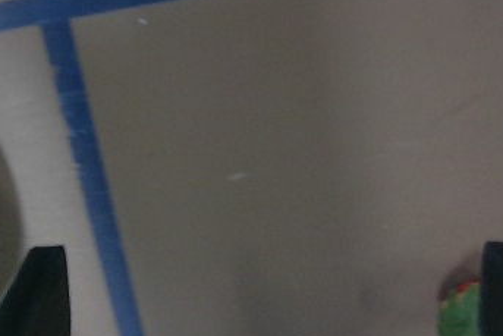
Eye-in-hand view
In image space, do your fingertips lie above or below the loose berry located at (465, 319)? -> The fingertips appear above the loose berry located at (465, 319) in the image.
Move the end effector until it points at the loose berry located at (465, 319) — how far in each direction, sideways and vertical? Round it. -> Move 0.08 m right and 0.06 m down to align with the loose berry located at (465, 319).
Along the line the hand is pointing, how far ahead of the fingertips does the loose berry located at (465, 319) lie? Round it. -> Roughly 0.08 m.
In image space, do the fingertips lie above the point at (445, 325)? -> Yes.
